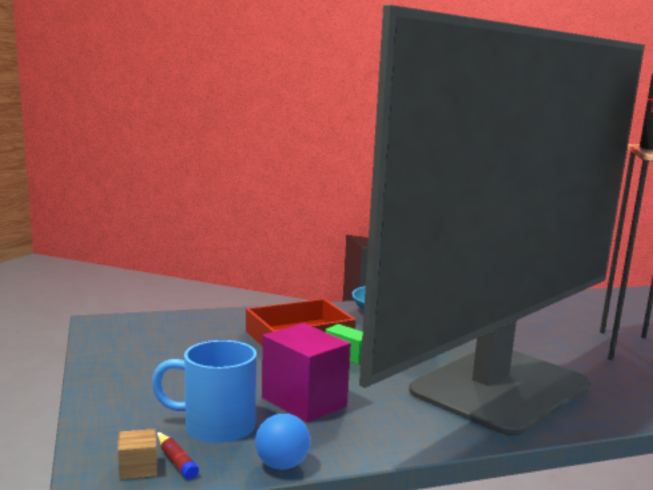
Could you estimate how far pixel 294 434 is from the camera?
72.3 centimetres

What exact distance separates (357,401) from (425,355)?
152mm

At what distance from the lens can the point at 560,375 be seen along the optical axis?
0.97 meters

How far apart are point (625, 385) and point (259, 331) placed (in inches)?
20.56

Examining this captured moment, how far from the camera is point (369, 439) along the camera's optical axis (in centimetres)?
80.6

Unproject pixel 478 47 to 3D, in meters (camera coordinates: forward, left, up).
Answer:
(0.732, -0.153, 0.197)

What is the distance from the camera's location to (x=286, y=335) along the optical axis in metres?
0.88

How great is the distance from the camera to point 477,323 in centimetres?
85.2

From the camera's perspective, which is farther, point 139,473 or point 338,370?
point 338,370

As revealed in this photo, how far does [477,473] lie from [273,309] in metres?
0.45

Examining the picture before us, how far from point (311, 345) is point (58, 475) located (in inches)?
11.60

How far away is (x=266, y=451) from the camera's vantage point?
0.72m

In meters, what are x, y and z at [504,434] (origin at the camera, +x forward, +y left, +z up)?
(0.825, -0.207, -0.222)

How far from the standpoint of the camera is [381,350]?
0.72m

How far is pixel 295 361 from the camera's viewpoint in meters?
0.84
